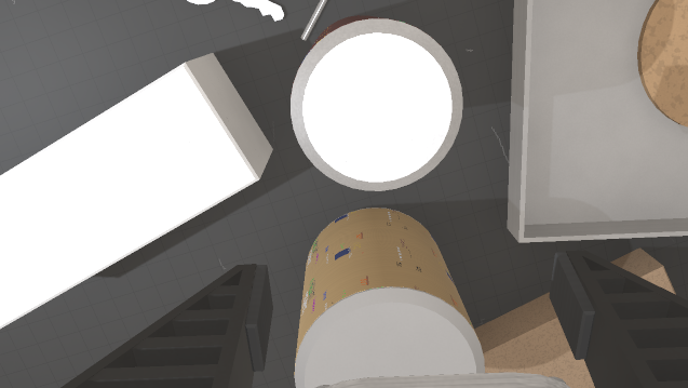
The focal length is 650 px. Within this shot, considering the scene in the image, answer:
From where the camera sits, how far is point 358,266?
10.46 inches

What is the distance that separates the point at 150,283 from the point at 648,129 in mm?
275

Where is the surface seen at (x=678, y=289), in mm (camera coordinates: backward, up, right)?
(-358, -53, 186)

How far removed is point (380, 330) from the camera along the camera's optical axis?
24.1 cm

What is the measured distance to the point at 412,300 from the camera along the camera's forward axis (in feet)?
0.784

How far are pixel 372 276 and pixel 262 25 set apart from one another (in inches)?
5.55

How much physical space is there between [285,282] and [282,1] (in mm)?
147

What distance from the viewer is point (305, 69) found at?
0.634 feet

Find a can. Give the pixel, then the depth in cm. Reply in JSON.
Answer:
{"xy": [376, 103], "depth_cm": 19.4}

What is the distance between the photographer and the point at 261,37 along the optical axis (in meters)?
0.318

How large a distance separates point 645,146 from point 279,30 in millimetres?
196

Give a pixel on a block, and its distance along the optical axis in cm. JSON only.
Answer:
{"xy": [122, 183], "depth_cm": 27.1}

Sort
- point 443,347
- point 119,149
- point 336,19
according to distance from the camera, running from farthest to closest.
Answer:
point 336,19
point 119,149
point 443,347

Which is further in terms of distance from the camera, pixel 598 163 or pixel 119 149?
pixel 598 163

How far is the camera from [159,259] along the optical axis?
0.349m

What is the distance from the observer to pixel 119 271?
0.351 meters

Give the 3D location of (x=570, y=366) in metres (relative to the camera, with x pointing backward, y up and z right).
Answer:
(-0.339, -0.091, 0.119)

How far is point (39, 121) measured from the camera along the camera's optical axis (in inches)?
12.92

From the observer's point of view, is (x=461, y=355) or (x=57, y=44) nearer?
(x=461, y=355)
